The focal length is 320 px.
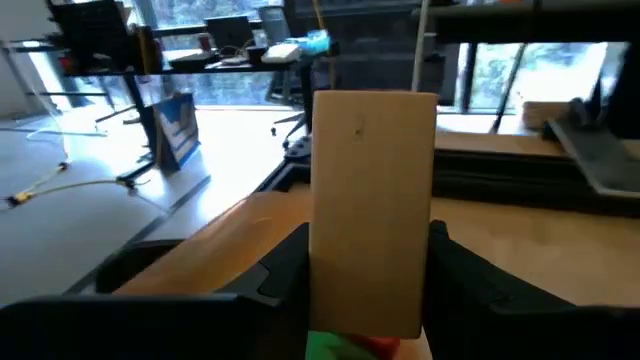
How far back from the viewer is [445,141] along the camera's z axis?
42.0cm

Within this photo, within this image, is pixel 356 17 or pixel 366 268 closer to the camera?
pixel 366 268

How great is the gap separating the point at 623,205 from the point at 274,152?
2.393 m

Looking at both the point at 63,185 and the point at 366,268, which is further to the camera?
the point at 63,185

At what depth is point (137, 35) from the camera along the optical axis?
65.55 inches

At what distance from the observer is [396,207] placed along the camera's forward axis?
0.265 feet

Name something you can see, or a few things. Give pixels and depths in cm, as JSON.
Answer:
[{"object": "tan block", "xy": [373, 209], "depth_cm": 8.1}]

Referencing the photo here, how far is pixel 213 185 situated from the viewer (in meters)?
2.190

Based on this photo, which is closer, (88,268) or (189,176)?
(88,268)

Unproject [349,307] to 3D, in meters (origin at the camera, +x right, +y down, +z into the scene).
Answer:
(0.007, 0.032, 0.084)

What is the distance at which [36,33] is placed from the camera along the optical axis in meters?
3.118

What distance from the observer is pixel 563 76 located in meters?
2.528

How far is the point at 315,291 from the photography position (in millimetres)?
84

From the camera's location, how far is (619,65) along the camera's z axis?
481mm

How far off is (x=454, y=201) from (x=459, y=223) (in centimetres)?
3.4

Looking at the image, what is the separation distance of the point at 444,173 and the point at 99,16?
201.7 centimetres

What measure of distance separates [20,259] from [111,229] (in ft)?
1.361

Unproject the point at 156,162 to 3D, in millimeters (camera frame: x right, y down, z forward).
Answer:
(-1249, -157, 2418)
